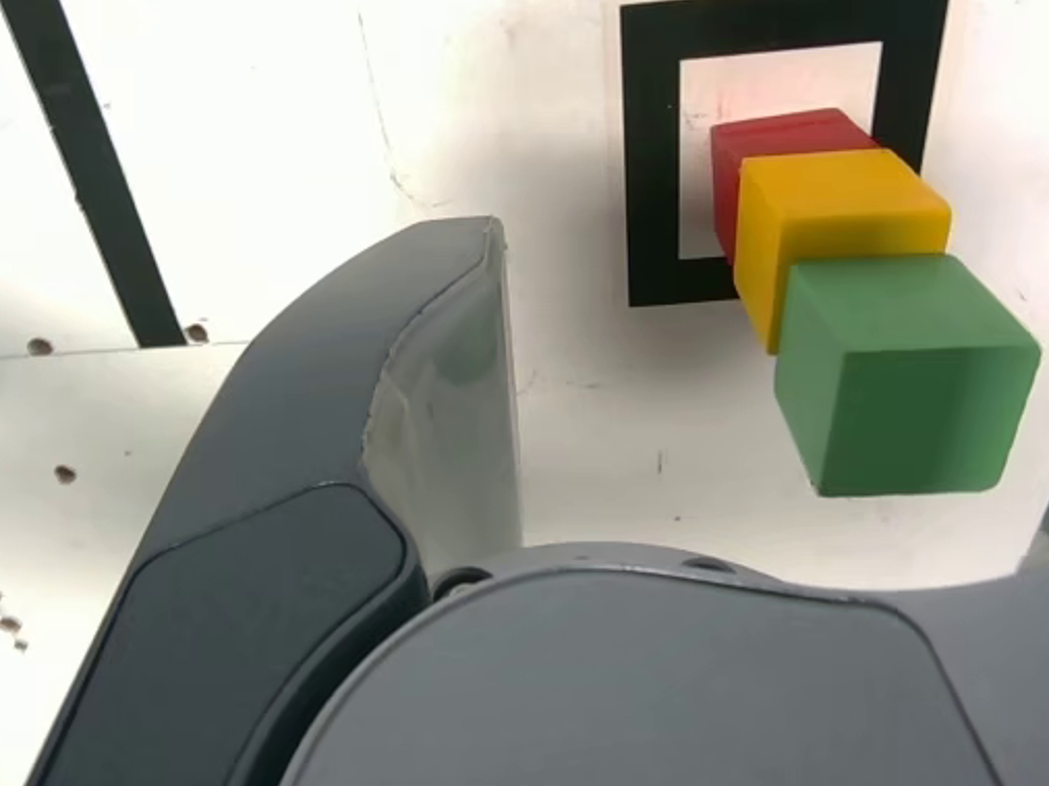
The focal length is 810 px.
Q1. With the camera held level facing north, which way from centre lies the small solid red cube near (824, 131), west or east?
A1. East

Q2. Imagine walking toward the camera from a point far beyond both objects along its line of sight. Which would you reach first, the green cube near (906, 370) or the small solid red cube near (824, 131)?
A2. The small solid red cube

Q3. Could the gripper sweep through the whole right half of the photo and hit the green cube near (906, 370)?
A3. Yes

